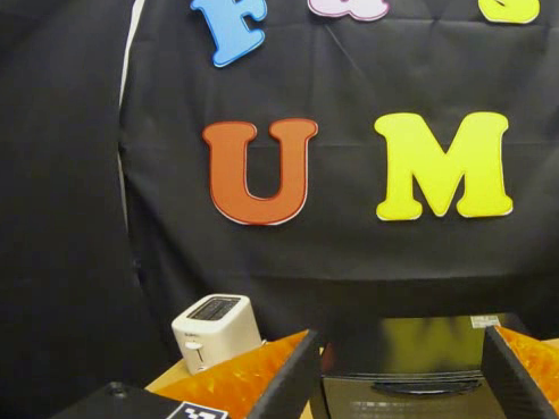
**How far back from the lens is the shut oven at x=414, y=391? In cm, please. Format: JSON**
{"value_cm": 35.0}

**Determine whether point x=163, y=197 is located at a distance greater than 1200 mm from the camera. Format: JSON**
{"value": false}

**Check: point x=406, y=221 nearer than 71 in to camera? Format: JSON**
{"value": true}

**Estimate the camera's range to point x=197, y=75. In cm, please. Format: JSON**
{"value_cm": 90.6}

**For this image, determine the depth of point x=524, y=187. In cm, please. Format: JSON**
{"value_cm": 68.9}

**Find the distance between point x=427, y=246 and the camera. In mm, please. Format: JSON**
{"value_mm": 767}

